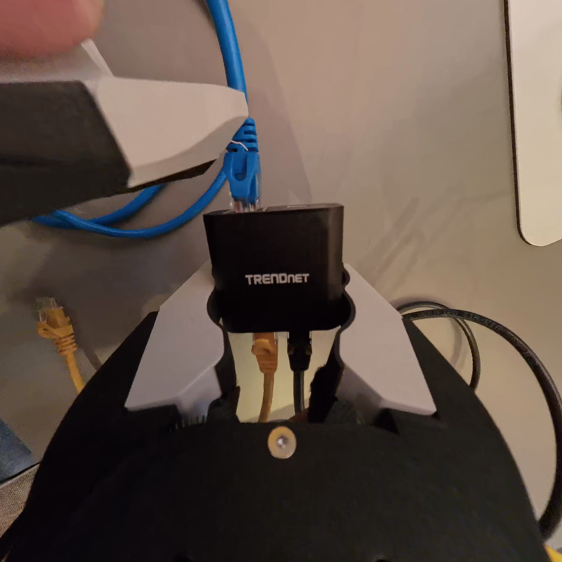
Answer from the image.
The loose yellow plug @ (54, 325) sits 161 mm from the camera.
The counter @ (395, 152) sits 181 mm from the camera.
The spot at pixel (463, 15) sits 166 mm from the camera.
The spot at pixel (369, 124) sits 173 mm from the camera.
